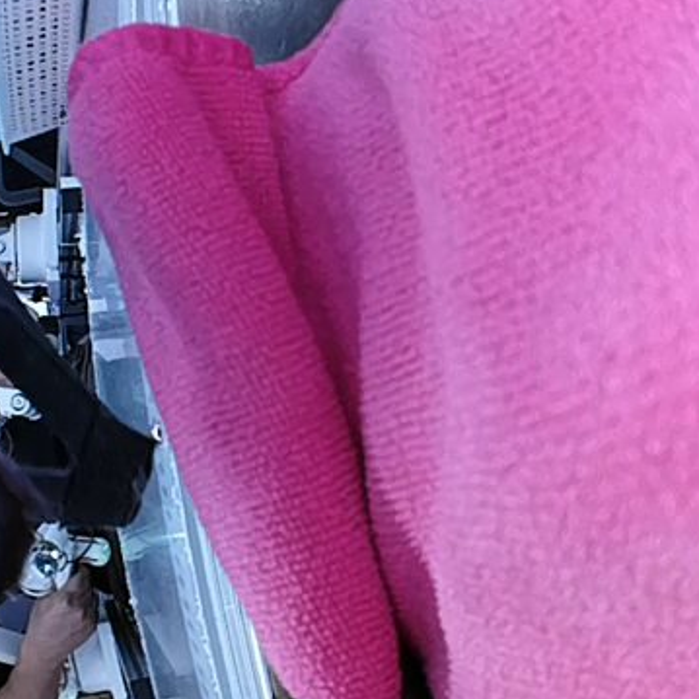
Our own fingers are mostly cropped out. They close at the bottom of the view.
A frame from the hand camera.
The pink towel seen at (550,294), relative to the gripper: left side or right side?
Right.
